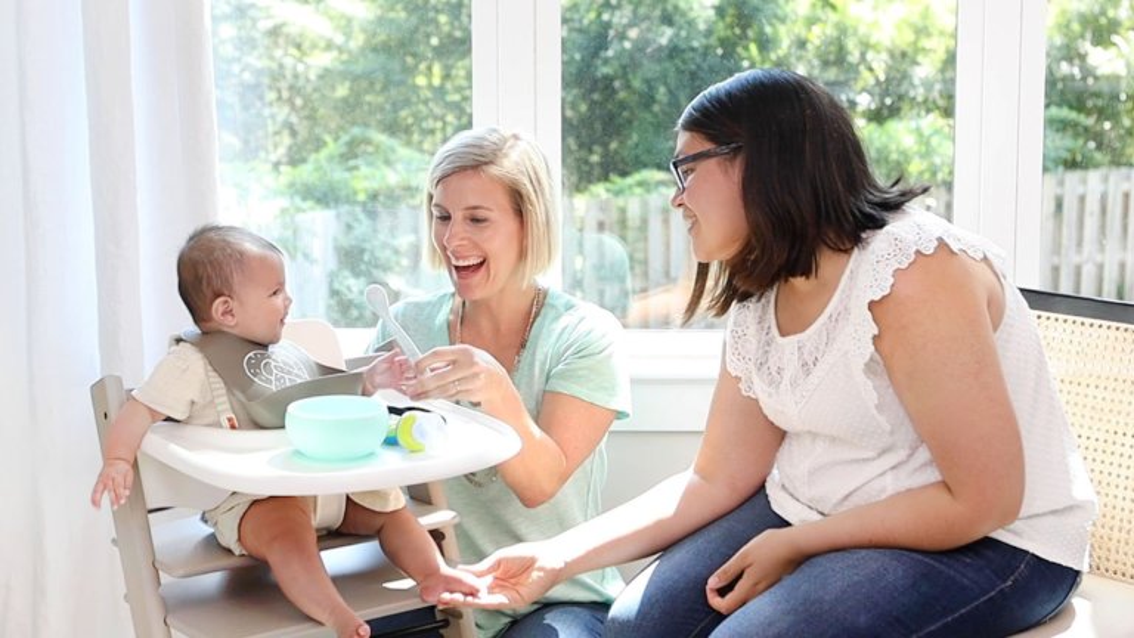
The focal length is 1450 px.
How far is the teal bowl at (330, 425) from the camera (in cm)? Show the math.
Endpoints: (284, 427), (389, 427)
Physical size ≈ 11.1 cm
Apparent size = 389 - 284 = 105 px
Depth = focal length · physical size / apparent size = 1450 · 11.1 / 105 = 153.3 cm
